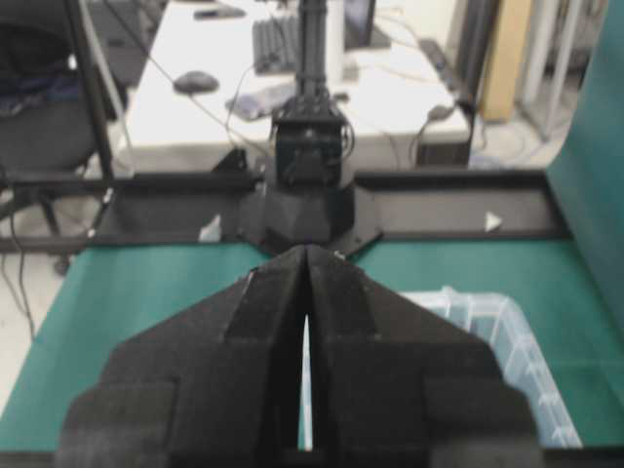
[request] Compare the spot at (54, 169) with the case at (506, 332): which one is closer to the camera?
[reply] The case at (506, 332)
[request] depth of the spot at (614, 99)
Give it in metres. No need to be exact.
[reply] 0.74 metres
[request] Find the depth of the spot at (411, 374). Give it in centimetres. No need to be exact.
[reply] 8 centimetres
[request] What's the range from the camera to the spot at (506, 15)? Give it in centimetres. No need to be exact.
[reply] 279 centimetres
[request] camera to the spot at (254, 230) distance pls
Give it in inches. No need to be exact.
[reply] 35 inches
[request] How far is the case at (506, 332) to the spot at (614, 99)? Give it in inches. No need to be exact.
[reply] 14 inches
